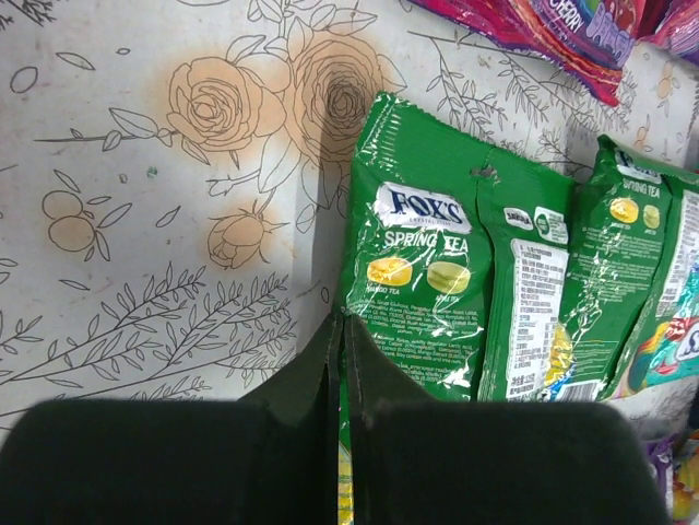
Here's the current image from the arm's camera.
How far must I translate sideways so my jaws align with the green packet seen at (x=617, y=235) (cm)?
13.3 centimetres to the right.

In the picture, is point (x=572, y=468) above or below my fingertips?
Below.

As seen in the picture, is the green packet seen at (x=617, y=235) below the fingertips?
No.

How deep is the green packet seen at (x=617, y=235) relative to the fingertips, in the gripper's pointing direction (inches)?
About 2.4 inches.

